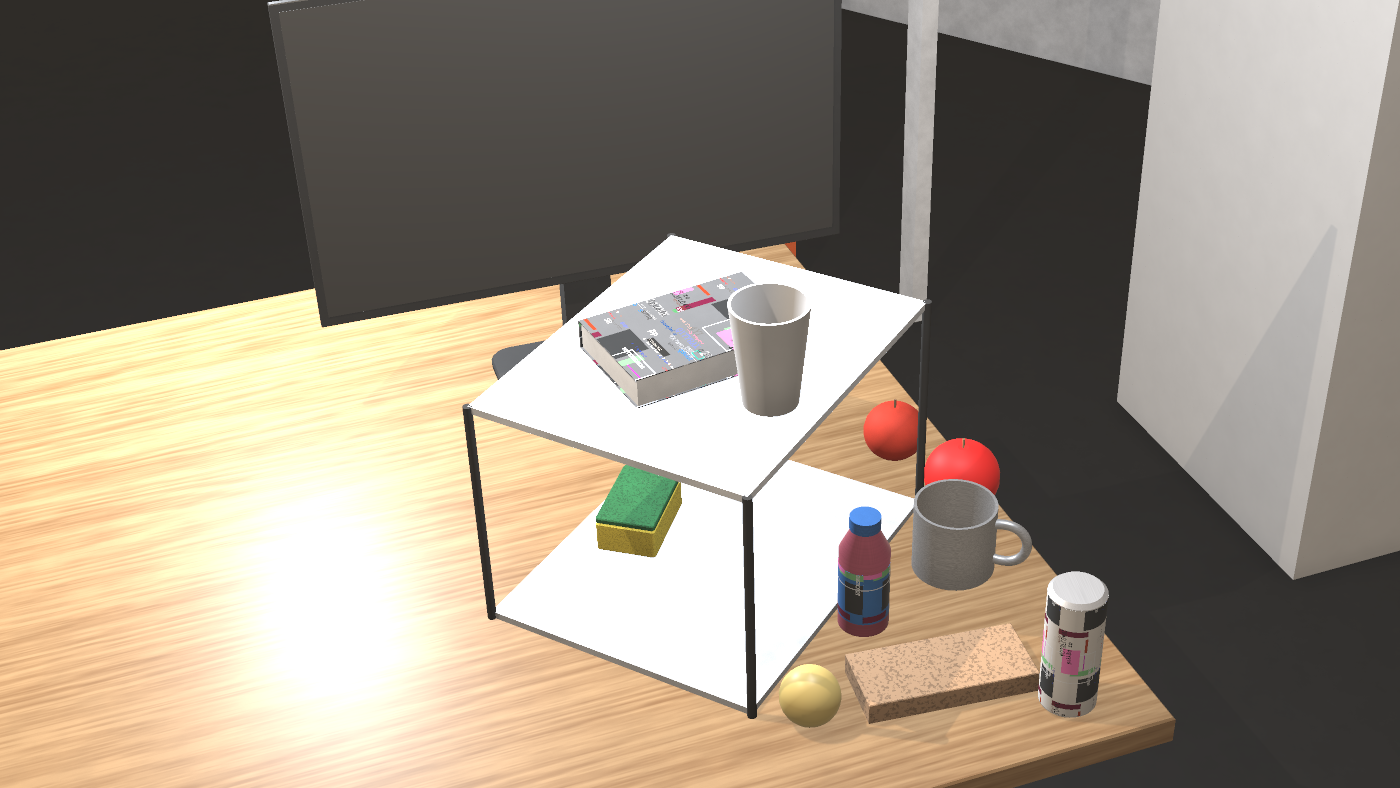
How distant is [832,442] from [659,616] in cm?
35.0

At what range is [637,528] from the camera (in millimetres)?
1908

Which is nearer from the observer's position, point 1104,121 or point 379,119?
point 379,119

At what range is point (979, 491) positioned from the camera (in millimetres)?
1898

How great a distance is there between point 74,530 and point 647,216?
2.305ft

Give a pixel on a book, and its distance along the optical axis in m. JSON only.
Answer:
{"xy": [666, 341], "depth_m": 1.754}

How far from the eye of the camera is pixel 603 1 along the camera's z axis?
6.468 feet

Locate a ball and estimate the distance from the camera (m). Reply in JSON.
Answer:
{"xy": [810, 695], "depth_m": 1.692}

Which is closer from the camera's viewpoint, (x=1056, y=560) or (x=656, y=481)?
(x=656, y=481)

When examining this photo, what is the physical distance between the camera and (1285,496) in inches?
123.23

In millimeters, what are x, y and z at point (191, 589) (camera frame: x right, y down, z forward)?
(-514, 197, 1919)

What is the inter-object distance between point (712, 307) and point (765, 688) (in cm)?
36.1

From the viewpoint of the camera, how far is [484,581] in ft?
6.035

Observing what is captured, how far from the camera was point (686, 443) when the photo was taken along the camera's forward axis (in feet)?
5.480

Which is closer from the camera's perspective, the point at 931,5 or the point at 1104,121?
the point at 931,5

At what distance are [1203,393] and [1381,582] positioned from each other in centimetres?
43.2

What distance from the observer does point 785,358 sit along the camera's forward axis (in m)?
1.661

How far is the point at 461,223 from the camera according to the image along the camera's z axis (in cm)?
205.8

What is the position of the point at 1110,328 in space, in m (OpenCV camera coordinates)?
(0.830, -0.132, 3.840)
